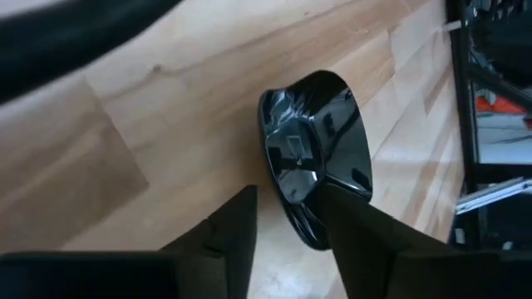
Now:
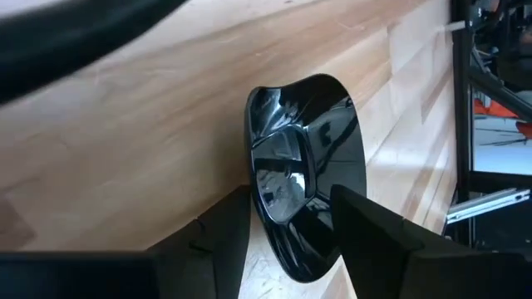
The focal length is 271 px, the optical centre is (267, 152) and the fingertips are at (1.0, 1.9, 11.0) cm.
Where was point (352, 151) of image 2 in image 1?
[355, 140]
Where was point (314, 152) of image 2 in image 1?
[321, 140]
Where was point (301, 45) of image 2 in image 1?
[315, 49]
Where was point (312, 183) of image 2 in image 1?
[322, 166]
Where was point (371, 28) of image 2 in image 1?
[374, 31]
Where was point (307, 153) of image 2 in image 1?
[315, 140]
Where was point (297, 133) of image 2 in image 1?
[304, 124]
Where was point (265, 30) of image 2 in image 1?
[285, 39]
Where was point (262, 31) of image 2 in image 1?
[282, 40]
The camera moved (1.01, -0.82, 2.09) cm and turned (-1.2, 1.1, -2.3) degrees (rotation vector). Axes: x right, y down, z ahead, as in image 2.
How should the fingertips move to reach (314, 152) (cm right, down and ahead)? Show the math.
Match in image 1: (321, 140)
Lens distortion: small
With the camera's turn undone = (321, 140) rotated by (1.2, -1.1, 2.3) degrees = (316, 136)
Disparity in y = 136 - 152 = -16 px
Pixels from centre = 136 - 152 = -16 px
Depth = (focal length · move down - pixels from centre · move ahead) / disparity = (271 · (-0.82) - (-16) · 2.09) / (-16) = (-222.22 - (-33.44)) / (-16) = -188.78 / (-16) = 11.8 cm
Right of the camera = (x - centre x) · depth / focal length = (314 - 267) · 11.8 / 271 = 2.0 cm
Down from the camera = (y - centre y) · depth / focal length = (152 - 152) · 11.8 / 271 = 0.0 cm
From the fingertips = (right, down, depth) - fingertips = (2.0, 0.0, 11.8) - (1.0, 1.9, 11.0) = (1.0, -1.9, 0.8) cm
If I closed now, would that point be between the fingertips? maybe
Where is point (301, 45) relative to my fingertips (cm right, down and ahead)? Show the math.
Match in image 1: (315, 49)
Lens distortion: small
With the camera's turn undone = (315, 49) rotated by (1.2, -1.1, 2.3) degrees = (314, 45)
Disparity in x = 314 - 301 = 13 px
Pixels from centre = 314 - 267 = 47 px
Depth = (focal length · move right - pixels from centre · move ahead) / disparity = (271 · 1.01 - 47 · 2.09) / 13 = (273.71 - 98.23) / 13 = 175.48 / 13 = 13.5 cm
Right of the camera = (x - centre x) · depth / focal length = (301 - 267) · 13.5 / 271 = 1.7 cm
Down from the camera = (y - centre y) · depth / focal length = (45 - 152) · 13.5 / 271 = -5.3 cm
From the fingertips = (right, down, depth) - fingertips = (1.7, -5.3, 13.5) - (1.0, 1.9, 11.0) = (0.7, -7.2, 2.5) cm
If I closed now, would that point be between the fingertips? no
